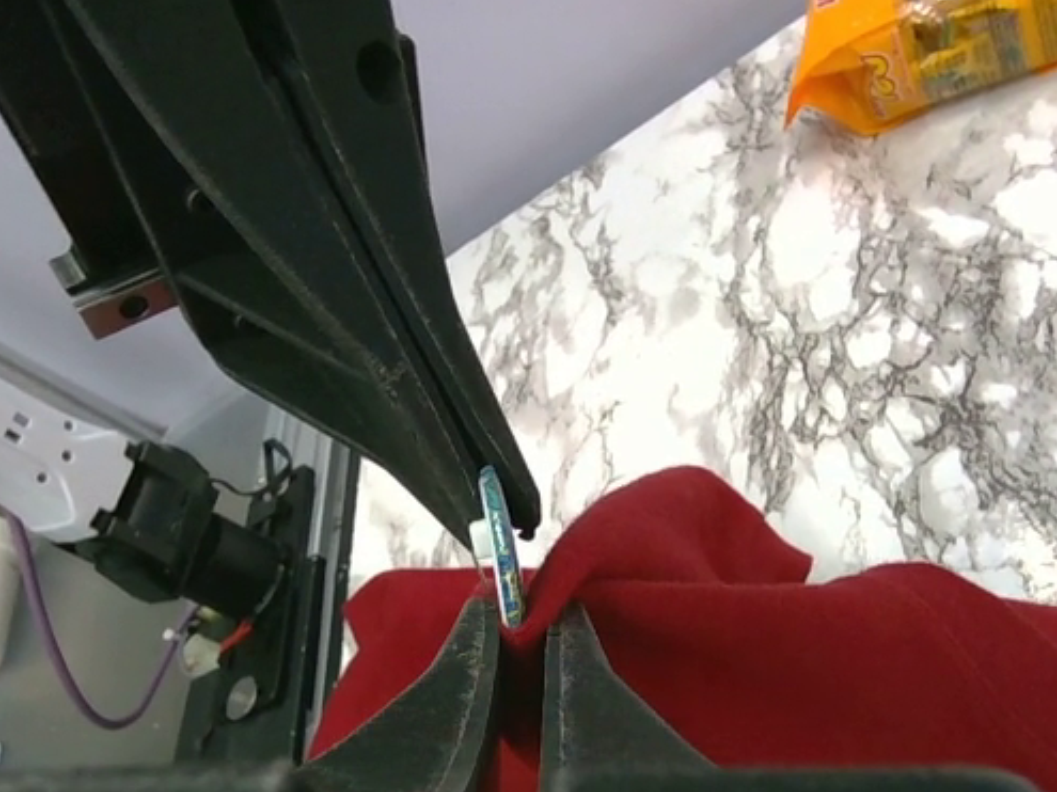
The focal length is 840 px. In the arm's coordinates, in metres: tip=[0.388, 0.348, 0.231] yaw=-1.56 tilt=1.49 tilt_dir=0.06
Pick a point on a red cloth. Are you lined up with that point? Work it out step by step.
Red cloth: pixel (895, 662)
Spot straight below the gripper: (533, 619)
Error right in the image ≈ 0.046 m
Error up in the image ≈ 0.006 m (measured in the arm's xy plane; from this camera angle, the point appears below the landing spot)
Image right, in the arm's axes = (cos(yaw), sin(yaw)) = (cos(-1.56), sin(-1.56)) = (0.011, -1.000)
Image up, in the arm's axes = (-sin(yaw), cos(yaw)) = (1.000, 0.011)
Move = error right × image right + error up × image up = 0.046 × (0.011, -1.000) + 0.006 × (1.000, 0.011) = (0.007, -0.046) m
New position = tip + move = (0.388, 0.348) + (0.007, -0.046) = (0.395, 0.302) m
Distance to move = √(0.007² + (-0.046)²) = 0.047 m
Lined up (within 0.02 m)? 0.047 ≥ 0.02, so no
